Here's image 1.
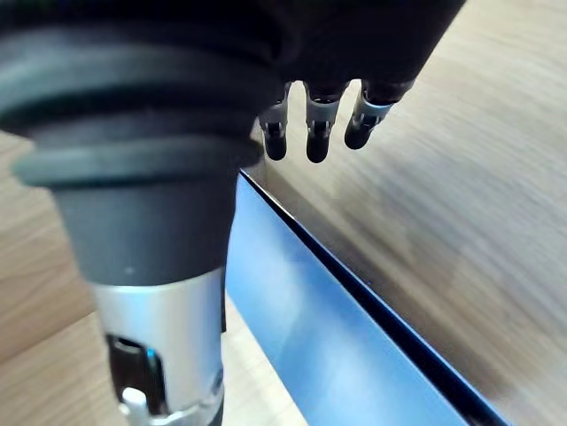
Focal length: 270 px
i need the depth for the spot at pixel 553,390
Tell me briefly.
Maybe 17.4 centimeters.
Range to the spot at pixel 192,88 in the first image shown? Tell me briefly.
Around 4.6 centimeters.
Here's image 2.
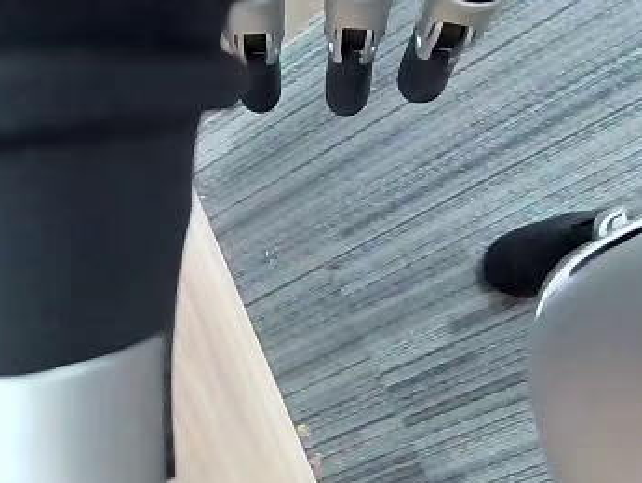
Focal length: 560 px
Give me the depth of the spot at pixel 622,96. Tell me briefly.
I'd say 56.1 centimeters.
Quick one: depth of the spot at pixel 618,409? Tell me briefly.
Roughly 15.9 centimeters.
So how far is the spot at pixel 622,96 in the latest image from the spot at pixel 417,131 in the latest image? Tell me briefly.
19.1 centimeters or so.
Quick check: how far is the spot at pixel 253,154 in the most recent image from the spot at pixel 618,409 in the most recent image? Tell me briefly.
Around 55.6 centimeters, point to point.
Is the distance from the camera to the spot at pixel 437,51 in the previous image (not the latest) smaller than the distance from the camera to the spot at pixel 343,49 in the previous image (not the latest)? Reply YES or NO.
NO
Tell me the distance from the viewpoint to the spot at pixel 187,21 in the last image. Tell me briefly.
5.2 centimeters from the camera.
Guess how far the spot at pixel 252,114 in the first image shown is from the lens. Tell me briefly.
Roughly 6.1 centimeters.
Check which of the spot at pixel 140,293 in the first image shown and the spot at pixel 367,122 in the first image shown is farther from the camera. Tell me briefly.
Probably the spot at pixel 367,122 in the first image shown.
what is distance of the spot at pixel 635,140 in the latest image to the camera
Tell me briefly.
I'd estimate 55.5 centimeters.
